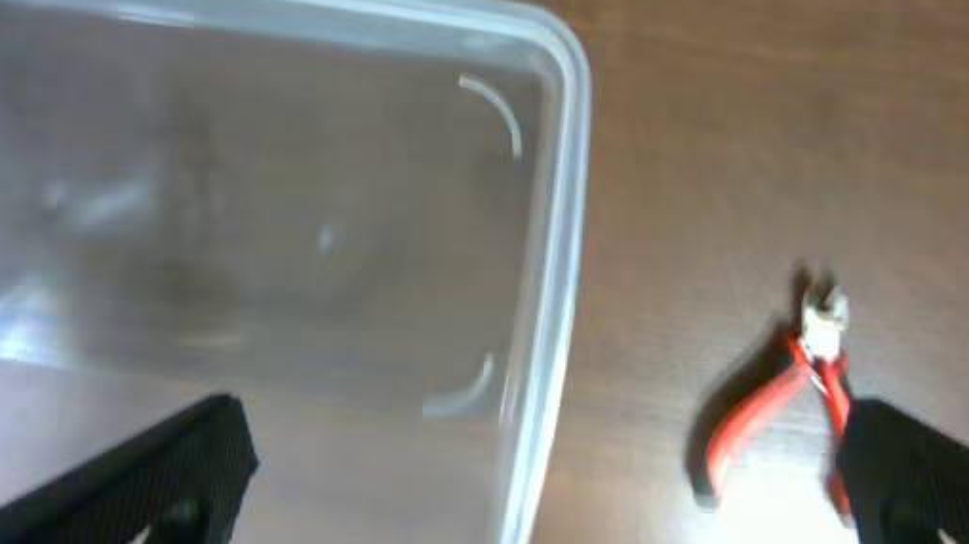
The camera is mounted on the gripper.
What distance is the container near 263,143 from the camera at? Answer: 262 mm
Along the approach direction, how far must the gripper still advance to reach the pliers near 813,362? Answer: 137 mm
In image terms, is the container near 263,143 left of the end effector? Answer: Yes
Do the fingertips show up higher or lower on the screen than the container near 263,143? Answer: Lower
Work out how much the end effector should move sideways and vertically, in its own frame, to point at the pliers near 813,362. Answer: 115 mm right, then 99 mm down
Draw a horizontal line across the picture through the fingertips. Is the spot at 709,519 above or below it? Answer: Below
